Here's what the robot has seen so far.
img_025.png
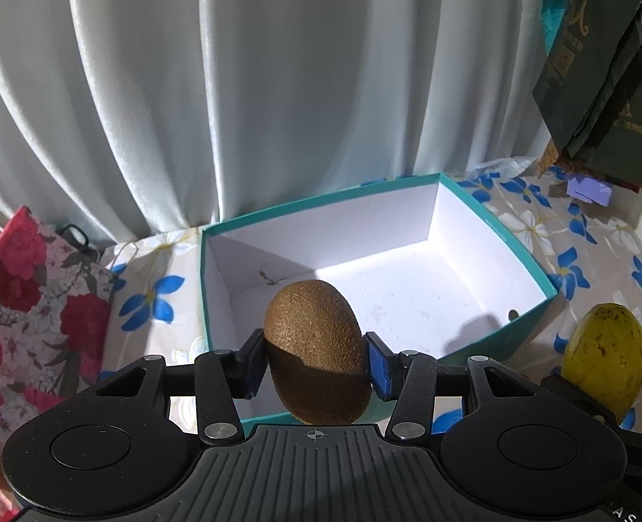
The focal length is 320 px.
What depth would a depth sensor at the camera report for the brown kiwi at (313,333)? 4.8 inches from the camera.
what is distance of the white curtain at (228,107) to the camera I'd say 14.1 inches.
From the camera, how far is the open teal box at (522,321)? Close to 8.6 inches.
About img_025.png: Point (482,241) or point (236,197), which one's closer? Point (482,241) is nearer the lens.
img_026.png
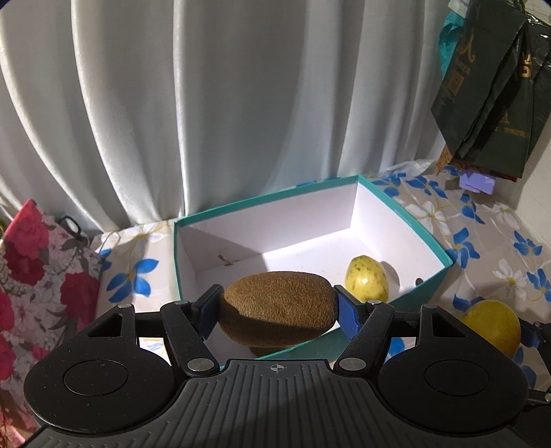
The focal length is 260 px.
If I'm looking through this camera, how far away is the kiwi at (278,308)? I'd say 4.6 inches.
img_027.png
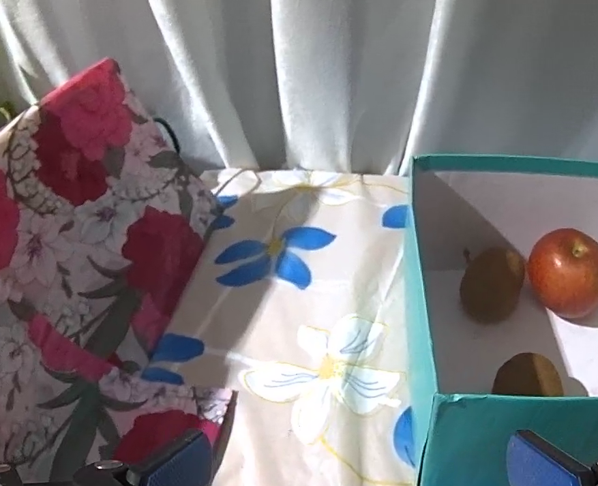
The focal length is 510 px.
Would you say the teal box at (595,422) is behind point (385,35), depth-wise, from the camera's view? No.
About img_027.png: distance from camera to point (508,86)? Depth: 17.8 inches.
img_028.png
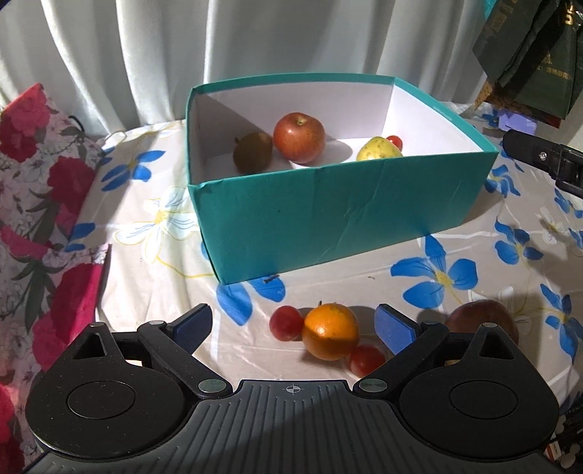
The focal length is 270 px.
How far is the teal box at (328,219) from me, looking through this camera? About 7.9 inches.
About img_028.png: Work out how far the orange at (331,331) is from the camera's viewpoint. Estimated at 6.7 inches.
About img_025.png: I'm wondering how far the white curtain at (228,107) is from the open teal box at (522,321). Just about 15.5 inches.
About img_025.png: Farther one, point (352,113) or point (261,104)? It's point (352,113).
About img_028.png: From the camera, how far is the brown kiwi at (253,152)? Approximately 12.2 inches.
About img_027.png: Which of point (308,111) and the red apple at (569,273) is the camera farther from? That would be point (308,111).
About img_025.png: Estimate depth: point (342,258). That's 15.9 inches.
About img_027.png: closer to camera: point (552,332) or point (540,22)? That's point (552,332).
